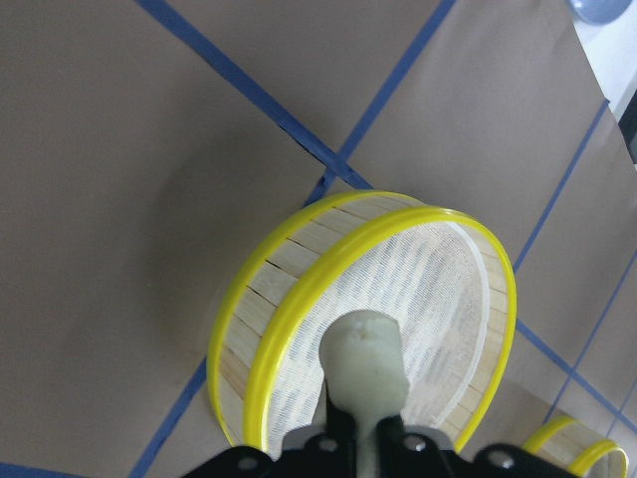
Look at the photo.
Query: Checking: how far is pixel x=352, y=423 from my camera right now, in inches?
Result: approx. 5.0 in
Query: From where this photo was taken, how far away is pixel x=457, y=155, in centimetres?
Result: approx. 36.1 cm
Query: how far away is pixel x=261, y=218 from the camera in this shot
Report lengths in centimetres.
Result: approx. 27.8 cm
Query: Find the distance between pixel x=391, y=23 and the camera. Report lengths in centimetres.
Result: approx. 29.5 cm
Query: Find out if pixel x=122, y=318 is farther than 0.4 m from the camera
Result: no
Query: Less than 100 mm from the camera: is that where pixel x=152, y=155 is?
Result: no
